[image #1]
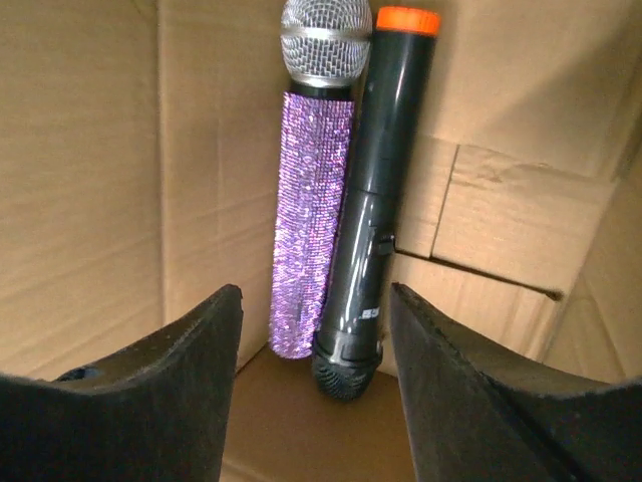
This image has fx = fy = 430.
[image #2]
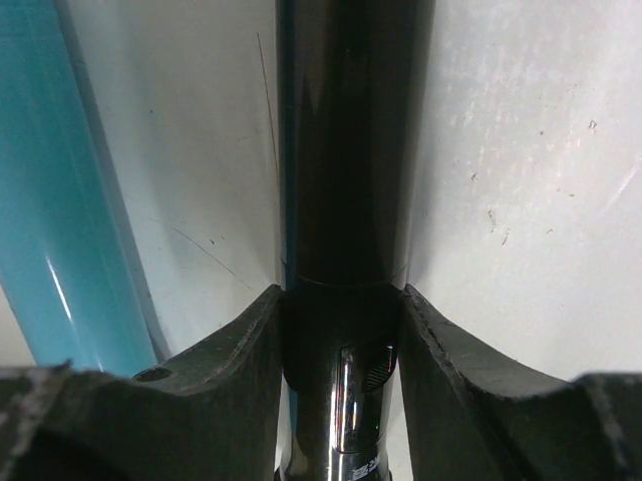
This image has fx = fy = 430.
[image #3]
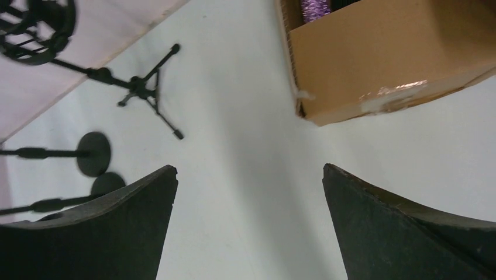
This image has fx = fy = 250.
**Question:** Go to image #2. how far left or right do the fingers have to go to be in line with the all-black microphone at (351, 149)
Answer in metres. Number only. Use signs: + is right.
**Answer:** 0.002

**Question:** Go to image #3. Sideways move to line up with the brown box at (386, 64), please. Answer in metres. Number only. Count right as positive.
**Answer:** 0.138

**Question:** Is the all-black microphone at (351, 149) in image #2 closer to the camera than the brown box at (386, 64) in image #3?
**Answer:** Yep.

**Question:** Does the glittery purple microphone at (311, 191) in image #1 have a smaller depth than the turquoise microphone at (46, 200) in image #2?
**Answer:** Nope.

